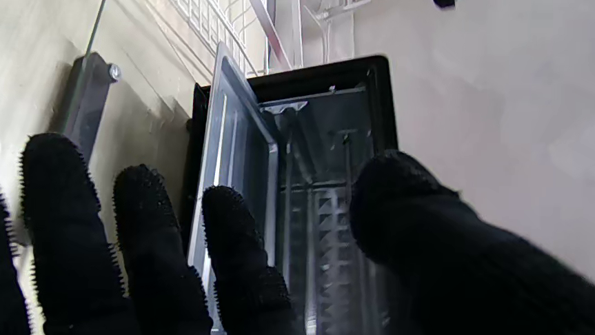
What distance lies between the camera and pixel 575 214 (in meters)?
0.54

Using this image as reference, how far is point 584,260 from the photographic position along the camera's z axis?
51.3cm

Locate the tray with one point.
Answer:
(234, 152)

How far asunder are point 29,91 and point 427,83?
603mm

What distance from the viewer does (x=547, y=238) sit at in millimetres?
531

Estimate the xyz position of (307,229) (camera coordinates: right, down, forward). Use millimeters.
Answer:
(10, 73, 447)

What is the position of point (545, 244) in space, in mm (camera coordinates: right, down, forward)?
(306, 99, 529)

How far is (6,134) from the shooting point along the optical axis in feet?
0.55

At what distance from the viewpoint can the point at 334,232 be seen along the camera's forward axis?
440 millimetres

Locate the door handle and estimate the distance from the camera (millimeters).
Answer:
(85, 96), 199 millimeters

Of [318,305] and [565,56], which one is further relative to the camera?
[565,56]

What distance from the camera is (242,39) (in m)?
0.49

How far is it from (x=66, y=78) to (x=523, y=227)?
21.95 inches

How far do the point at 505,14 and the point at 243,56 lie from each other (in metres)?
0.44

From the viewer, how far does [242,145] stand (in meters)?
0.31

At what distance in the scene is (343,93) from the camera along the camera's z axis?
1.092 feet

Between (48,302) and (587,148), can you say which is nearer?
(48,302)

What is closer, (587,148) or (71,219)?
(71,219)
